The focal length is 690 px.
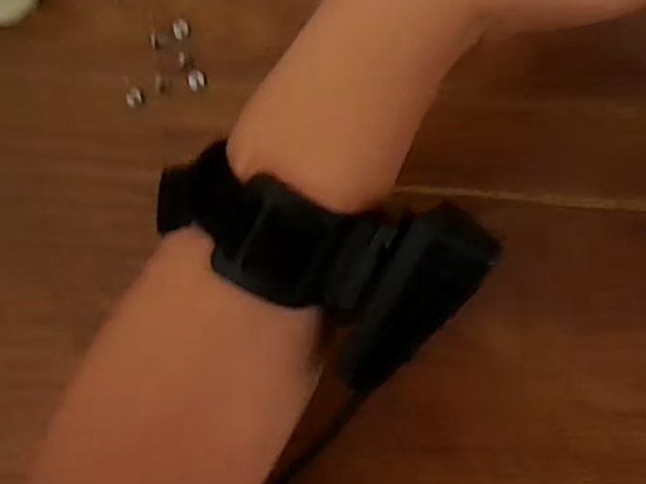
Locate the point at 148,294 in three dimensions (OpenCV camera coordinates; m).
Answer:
(-0.056, 0.017, 0.233)

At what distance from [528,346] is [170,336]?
17.0 cm

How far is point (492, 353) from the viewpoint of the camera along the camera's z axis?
1.040ft

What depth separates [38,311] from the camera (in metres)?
0.354

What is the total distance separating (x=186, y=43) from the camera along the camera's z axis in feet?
1.119

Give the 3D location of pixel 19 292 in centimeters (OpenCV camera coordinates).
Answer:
(-14.6, 2.4, 35.5)

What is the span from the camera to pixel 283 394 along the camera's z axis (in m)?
0.252

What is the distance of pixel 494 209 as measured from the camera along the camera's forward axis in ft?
1.031

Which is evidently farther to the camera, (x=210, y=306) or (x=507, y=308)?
(x=507, y=308)

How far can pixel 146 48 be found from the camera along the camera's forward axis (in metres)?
0.337

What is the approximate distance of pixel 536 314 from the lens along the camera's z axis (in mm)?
316

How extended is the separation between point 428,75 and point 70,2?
0.213 m

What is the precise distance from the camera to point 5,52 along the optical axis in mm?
335

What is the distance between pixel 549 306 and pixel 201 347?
170 mm

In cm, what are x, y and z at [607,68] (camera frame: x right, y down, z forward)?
(13.7, -8.3, 31.6)

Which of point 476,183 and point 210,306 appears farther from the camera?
point 476,183

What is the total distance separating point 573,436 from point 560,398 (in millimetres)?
18

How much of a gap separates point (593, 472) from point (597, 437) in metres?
0.015

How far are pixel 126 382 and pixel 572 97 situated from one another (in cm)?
23.0

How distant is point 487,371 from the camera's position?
0.317m

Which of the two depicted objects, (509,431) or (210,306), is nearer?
(210,306)
